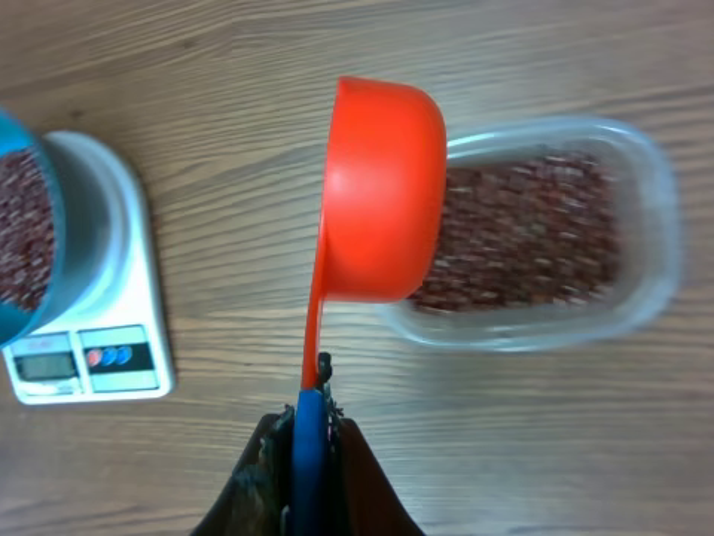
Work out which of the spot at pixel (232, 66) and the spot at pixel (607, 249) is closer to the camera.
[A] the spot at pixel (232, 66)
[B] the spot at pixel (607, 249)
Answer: [B]
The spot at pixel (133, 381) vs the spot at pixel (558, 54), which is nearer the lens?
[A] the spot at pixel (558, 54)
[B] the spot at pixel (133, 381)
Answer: [A]
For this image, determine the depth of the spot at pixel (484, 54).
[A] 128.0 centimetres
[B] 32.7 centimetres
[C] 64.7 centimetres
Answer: [B]
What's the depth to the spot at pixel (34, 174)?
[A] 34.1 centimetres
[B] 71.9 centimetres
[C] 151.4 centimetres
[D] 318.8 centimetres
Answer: [A]
